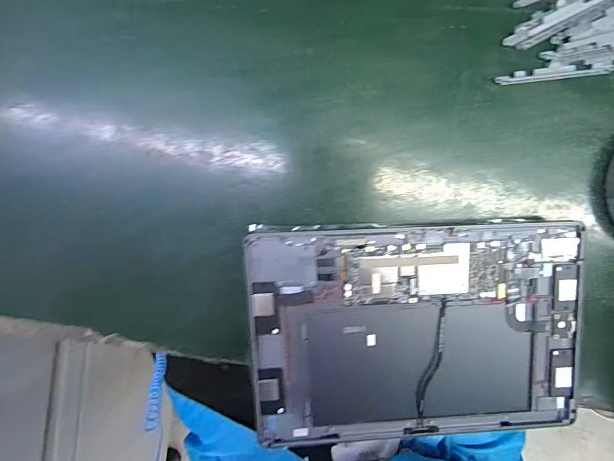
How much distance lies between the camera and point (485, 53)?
0.27 meters

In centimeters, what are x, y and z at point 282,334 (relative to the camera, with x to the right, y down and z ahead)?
(-1.8, 8.0, 28.3)

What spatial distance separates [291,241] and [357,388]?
0.423ft

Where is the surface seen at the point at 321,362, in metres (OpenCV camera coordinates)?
(0.012, 0.103, 0.285)

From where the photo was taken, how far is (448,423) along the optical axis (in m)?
0.28

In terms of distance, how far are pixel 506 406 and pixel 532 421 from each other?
27 millimetres

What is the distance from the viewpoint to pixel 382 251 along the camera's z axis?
27.2cm

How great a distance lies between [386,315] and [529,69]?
0.729 feet

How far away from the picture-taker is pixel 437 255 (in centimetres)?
26.9

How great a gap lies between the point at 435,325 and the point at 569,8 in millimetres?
263

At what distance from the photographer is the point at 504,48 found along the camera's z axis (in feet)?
0.89

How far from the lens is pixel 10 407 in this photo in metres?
0.44

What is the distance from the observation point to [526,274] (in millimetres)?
268

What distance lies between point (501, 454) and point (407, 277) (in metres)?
0.32

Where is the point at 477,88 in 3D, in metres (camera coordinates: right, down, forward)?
(0.136, -0.113, 0.280)

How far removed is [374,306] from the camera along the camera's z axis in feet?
0.91

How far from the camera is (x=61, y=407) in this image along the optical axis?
1.724ft

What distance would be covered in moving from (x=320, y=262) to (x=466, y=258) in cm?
11.1
